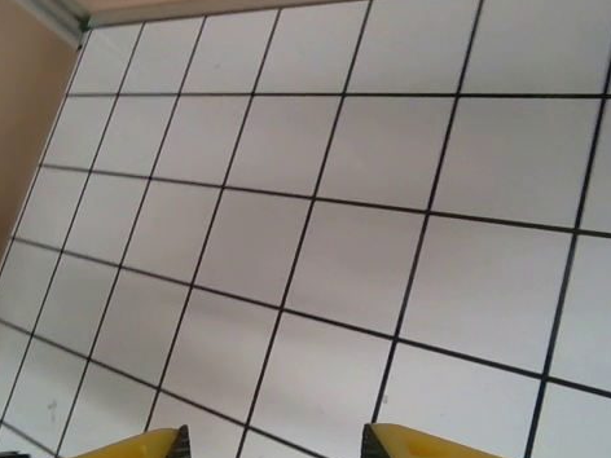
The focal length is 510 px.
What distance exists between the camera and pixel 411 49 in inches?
17.96

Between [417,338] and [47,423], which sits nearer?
[417,338]

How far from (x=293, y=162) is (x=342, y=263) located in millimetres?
111

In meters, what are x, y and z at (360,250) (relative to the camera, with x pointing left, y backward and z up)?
(-0.044, -0.415, -0.018)

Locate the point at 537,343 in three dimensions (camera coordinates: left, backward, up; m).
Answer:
(-0.152, -0.342, -0.075)

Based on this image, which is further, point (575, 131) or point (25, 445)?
point (25, 445)

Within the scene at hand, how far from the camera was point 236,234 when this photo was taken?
471 mm

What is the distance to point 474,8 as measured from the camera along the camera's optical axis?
1.453 feet

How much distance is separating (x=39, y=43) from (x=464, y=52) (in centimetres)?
57.5

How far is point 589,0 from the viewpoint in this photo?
15.93 inches

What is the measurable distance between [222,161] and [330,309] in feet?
0.635

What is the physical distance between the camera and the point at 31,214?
61.2 cm

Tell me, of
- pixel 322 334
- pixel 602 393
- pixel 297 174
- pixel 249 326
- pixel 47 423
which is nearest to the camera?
pixel 602 393

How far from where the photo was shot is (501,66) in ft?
1.367

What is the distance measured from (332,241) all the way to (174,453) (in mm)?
354

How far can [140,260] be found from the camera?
1.678 ft

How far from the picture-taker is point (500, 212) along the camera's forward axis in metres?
0.380

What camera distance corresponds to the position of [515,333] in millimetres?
349

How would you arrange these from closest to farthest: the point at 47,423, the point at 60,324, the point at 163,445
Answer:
the point at 163,445, the point at 47,423, the point at 60,324

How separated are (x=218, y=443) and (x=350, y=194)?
235 millimetres

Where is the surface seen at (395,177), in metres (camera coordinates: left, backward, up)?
(-0.072, -0.423, 0.041)

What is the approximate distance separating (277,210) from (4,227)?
0.420 m

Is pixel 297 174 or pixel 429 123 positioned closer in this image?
pixel 429 123
